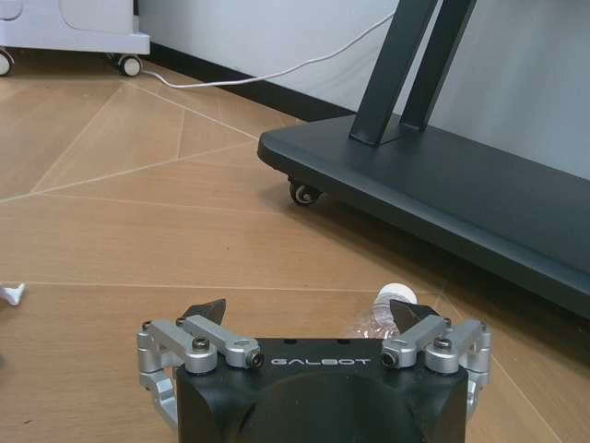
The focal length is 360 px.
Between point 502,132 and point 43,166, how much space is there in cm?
74.1

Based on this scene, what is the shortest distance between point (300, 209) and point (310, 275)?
14.0 cm

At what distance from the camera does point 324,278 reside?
363mm

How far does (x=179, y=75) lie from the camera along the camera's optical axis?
1.027 m

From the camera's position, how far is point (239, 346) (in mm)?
125

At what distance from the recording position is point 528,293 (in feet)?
1.365

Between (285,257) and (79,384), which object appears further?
(285,257)

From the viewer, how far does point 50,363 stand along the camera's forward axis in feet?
0.745

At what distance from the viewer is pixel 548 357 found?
1.074ft

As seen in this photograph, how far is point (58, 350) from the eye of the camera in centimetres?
23.6

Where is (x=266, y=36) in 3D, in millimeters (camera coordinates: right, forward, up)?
(-57, 869, 459)

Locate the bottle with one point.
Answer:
(380, 314)

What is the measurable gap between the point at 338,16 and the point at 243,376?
0.821 meters

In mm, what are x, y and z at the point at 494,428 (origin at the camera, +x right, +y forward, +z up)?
(144, 253, -144)

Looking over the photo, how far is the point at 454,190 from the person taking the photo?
0.406 metres

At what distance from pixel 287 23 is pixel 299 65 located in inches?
4.68

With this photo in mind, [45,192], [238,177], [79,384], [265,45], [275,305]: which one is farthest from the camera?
[265,45]

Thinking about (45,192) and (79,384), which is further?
(45,192)
